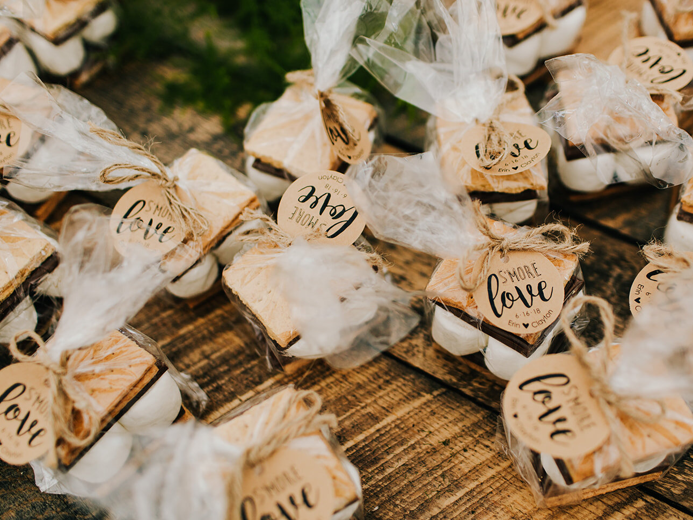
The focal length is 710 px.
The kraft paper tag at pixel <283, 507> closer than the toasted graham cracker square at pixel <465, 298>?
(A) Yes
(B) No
A
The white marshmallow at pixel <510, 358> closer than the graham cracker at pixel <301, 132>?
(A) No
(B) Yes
B
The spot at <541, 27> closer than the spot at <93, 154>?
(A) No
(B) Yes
A
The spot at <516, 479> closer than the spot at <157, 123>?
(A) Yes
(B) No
A
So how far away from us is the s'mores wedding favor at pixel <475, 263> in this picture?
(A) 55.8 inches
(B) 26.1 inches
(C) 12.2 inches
C
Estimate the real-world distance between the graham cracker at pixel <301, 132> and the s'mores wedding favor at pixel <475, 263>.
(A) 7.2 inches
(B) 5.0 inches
B
